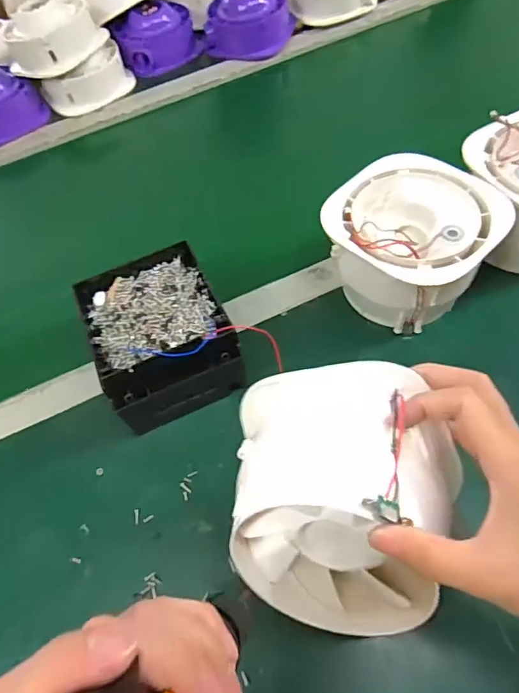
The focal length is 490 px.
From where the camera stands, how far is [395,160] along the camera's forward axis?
0.472m

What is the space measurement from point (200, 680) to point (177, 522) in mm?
238

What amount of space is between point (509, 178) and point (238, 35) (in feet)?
1.759

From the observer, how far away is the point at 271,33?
756mm

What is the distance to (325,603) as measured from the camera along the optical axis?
0.304 metres

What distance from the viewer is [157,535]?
400 mm

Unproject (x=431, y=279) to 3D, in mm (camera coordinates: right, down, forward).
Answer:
(140, -55, 404)

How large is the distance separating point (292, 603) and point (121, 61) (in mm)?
797

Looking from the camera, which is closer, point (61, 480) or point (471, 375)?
point (471, 375)

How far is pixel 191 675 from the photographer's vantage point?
171mm

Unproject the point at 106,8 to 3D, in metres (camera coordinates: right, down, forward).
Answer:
(-0.240, -0.530, 0.731)

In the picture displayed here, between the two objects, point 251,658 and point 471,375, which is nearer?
point 471,375

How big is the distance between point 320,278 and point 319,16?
1.825 ft

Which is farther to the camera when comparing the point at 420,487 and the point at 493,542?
the point at 420,487

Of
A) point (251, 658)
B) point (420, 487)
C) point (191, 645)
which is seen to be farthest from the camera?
point (251, 658)

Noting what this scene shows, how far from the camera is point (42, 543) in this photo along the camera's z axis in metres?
0.402

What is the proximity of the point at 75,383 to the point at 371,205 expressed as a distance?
337mm

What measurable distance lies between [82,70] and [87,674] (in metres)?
0.795

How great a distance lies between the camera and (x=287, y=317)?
50.4cm

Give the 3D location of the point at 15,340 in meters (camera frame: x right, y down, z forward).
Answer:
(-0.451, -0.011, 0.873)

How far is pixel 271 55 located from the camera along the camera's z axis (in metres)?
0.782

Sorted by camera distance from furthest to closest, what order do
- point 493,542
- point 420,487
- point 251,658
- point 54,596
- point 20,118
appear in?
point 20,118
point 54,596
point 251,658
point 420,487
point 493,542

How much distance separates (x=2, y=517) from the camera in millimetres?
417
